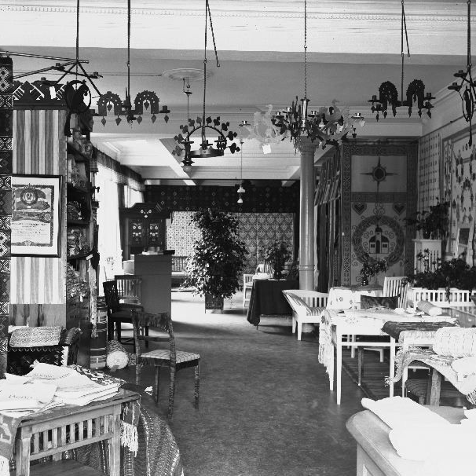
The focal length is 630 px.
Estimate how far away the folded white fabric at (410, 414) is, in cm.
215.2
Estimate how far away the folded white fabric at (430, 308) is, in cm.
643.4
